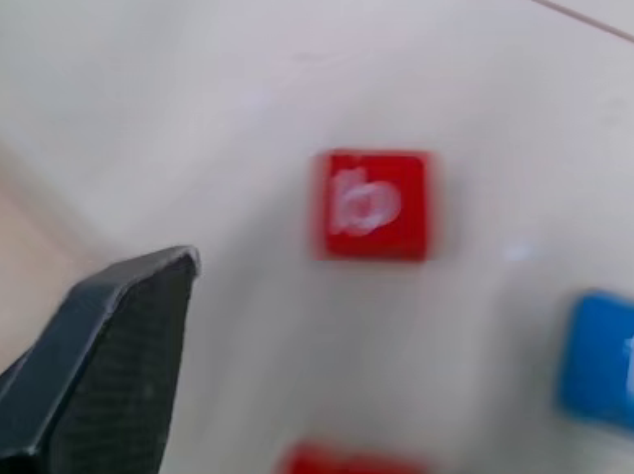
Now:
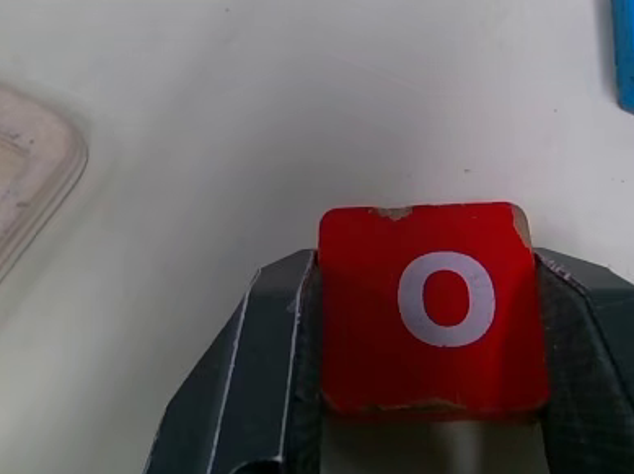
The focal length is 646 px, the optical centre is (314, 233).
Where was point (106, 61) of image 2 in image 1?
hidden
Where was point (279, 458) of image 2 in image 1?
on the gripper
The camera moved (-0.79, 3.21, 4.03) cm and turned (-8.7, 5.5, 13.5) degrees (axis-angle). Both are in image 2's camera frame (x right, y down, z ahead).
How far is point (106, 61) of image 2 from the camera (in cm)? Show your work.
Same point in image 1: hidden, so can't triangulate
Depth ≈ 13.7 cm
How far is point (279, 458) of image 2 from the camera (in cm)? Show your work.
Same point in image 1: it moves with the camera, so can't triangulate
Depth ≈ 6.1 cm
